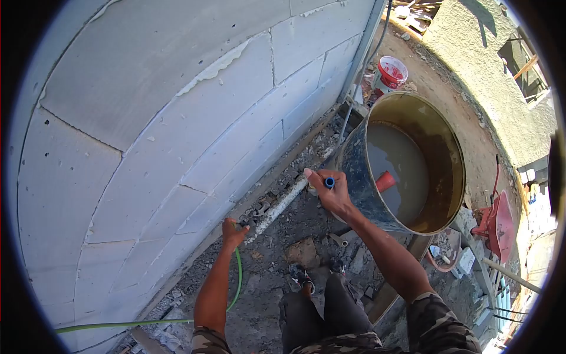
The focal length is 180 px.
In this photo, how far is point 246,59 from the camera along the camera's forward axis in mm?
297

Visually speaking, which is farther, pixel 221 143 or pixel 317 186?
pixel 221 143

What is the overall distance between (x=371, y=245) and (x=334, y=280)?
1.781ft

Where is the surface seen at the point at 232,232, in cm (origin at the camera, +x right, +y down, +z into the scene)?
(-17.3, 18.4, 55.2)

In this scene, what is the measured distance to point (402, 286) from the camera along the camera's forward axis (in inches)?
10.42

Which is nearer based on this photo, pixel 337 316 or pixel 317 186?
pixel 317 186

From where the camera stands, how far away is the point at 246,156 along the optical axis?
26.06 inches

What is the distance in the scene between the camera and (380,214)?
1.849 feet

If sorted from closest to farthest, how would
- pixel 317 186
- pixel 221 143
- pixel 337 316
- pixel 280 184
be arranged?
pixel 317 186
pixel 221 143
pixel 337 316
pixel 280 184

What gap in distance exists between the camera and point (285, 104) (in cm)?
58.8

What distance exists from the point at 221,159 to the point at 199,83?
0.285 m

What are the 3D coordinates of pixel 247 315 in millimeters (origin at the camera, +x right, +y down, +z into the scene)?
(-298, 1080, 1067)

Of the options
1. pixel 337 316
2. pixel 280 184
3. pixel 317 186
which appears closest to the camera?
pixel 317 186

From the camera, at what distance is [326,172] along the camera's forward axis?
1.203 ft

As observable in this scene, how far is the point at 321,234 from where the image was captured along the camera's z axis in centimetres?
126.1

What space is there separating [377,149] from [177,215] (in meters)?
0.966

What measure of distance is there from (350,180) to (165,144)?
62.2 cm

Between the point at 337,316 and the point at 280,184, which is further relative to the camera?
the point at 280,184

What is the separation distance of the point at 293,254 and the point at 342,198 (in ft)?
3.254

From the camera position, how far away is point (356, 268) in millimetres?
1202

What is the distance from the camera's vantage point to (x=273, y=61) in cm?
36.9

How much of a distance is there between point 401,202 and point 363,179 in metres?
0.476

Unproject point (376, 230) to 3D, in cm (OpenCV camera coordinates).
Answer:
(18.6, 11.4, 33.1)
